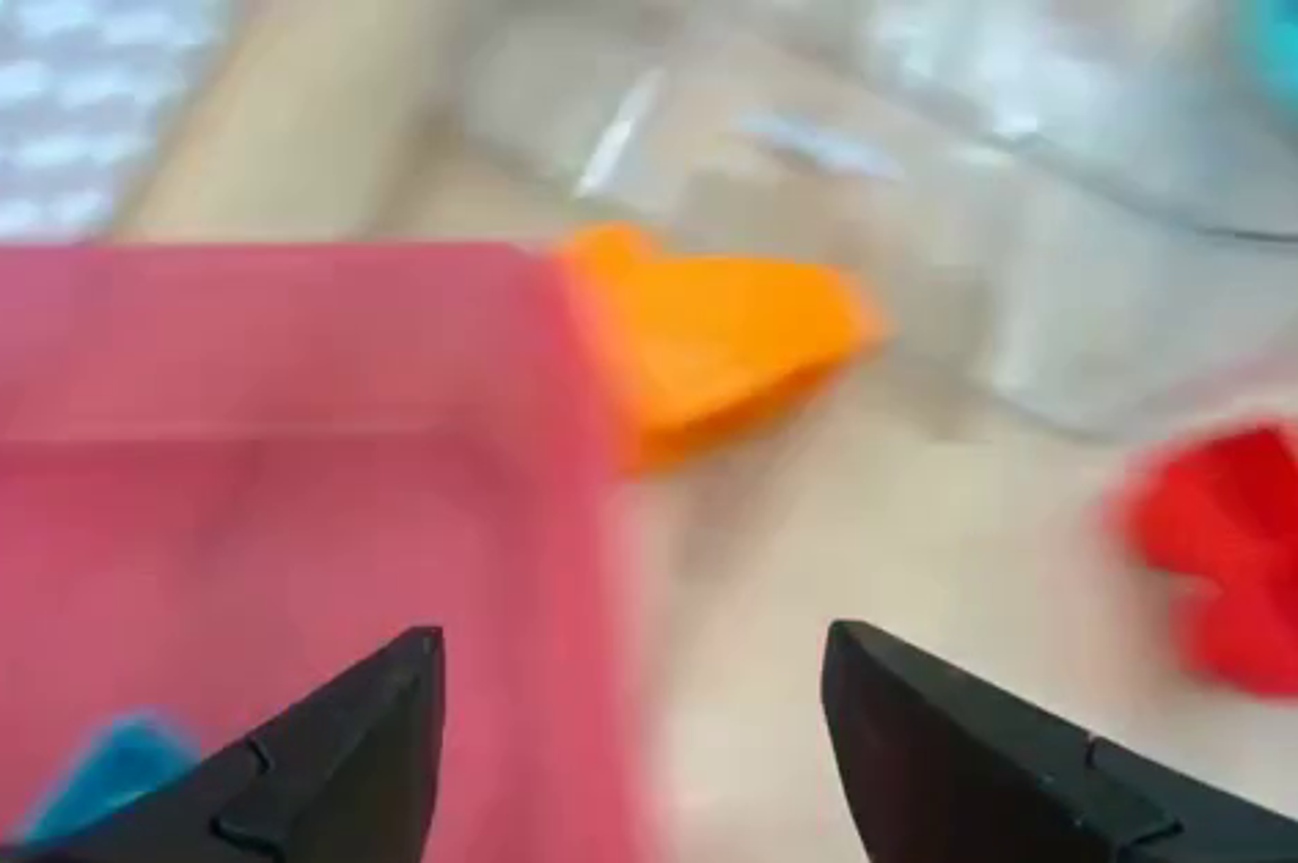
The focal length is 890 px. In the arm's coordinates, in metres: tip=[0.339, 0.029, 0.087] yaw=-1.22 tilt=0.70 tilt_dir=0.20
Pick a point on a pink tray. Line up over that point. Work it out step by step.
Pink tray: pixel (92, 482)
Going straight down, the gripper lands at: (553, 734)
Offset right in the picture ≈ -0.109 m
Offset up in the picture ≈ 0.057 m
Picture right, in the arm's axes = (cos(yaw), sin(yaw)) = (cos(-1.22), sin(-1.22)) = (0.344, -0.939)
Picture up, in the arm's axes = (-sin(yaw), cos(yaw)) = (0.939, 0.344)
Move = offset right · picture right + offset up · picture up = -0.109 · (0.344, -0.939) + 0.057 · (0.939, 0.344) = (0.016, 0.122) m
New position = tip + move = (0.339, 0.029) + (0.016, 0.122) = (0.355, 0.151) m
Distance to move = √(0.016² + 0.122²) = 0.123 m
Lined up before the move (within 0.02 m)? 0.123 ≥ 0.02, so no
